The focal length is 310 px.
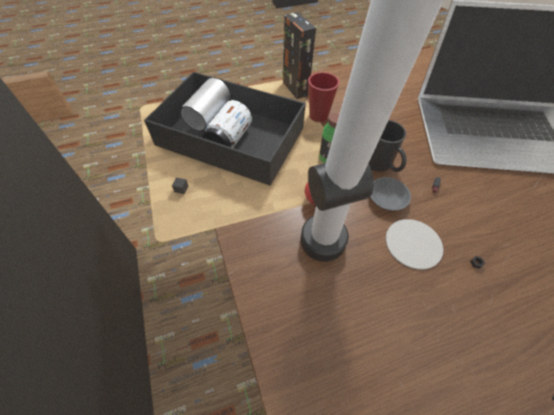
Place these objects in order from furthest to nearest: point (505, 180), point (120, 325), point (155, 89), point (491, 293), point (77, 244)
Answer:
1. point (155, 89)
2. point (120, 325)
3. point (77, 244)
4. point (505, 180)
5. point (491, 293)

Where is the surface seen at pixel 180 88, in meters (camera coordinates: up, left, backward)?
(0.285, 0.231, -0.746)

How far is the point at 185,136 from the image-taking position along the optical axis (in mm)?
655

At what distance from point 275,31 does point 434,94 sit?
6.434 ft

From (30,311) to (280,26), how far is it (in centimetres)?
253.7

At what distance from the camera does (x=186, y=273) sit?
50.53 inches

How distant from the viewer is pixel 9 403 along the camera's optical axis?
0.457 metres

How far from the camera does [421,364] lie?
0.476 metres

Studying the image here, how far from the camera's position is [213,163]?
2.272 feet

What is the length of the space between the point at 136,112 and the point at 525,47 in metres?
1.818

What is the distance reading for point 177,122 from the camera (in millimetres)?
777

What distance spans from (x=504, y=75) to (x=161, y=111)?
0.836m

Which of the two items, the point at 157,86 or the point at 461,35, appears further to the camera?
the point at 157,86

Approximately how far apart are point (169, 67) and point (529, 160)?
6.919ft

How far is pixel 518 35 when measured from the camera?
712mm

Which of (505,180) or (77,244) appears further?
(77,244)

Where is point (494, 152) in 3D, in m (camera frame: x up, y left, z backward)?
(0.126, -0.501, -0.717)

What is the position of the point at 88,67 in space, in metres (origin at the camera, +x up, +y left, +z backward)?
(0.955, 1.278, -2.114)

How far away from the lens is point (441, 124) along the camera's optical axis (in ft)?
2.522

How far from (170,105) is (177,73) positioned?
1.563 m

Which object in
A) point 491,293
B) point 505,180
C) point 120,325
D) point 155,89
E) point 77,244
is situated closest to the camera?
point 491,293

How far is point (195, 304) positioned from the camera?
1212 mm
